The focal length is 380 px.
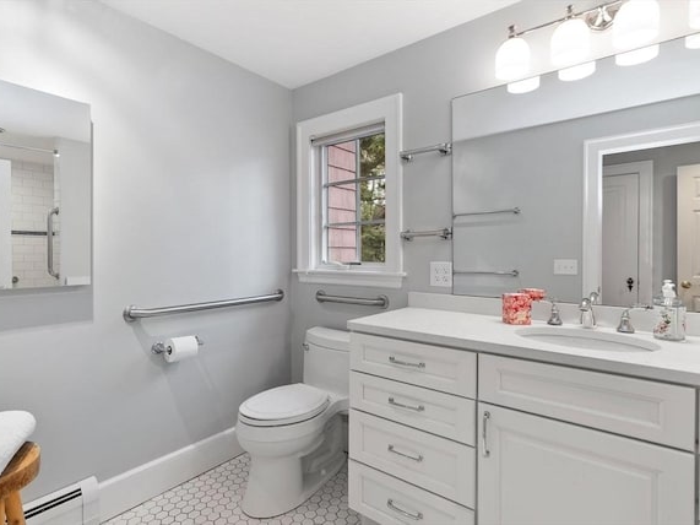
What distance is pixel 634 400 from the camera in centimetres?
99

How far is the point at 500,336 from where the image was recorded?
1.30 m

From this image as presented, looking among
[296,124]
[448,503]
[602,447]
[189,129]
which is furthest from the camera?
[296,124]

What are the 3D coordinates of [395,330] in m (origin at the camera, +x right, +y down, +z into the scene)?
(0.16, 0.25, 1.41)

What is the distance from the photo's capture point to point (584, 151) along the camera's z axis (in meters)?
1.52

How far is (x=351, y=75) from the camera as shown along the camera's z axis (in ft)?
7.17

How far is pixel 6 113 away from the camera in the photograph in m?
1.32

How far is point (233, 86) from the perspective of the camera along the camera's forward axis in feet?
6.93

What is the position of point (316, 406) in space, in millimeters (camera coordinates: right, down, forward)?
(-151, 649, 1721)

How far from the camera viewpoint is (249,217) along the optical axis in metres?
2.22

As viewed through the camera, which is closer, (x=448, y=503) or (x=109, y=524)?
(x=448, y=503)

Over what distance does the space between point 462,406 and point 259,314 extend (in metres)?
1.37

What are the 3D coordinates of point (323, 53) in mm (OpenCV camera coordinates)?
(-146, -1114, 2035)

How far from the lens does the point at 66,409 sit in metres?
1.49

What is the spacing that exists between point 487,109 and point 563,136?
345 millimetres

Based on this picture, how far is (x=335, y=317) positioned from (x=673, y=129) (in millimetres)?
1695

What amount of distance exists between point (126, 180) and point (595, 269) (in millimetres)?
1977

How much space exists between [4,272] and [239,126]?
131 centimetres

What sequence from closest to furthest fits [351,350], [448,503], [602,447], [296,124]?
[602,447] → [448,503] → [351,350] → [296,124]

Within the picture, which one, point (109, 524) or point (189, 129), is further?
point (189, 129)

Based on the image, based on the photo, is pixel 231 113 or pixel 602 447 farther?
pixel 231 113

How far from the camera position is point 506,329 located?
4.72 feet

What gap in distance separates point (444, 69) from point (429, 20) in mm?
220
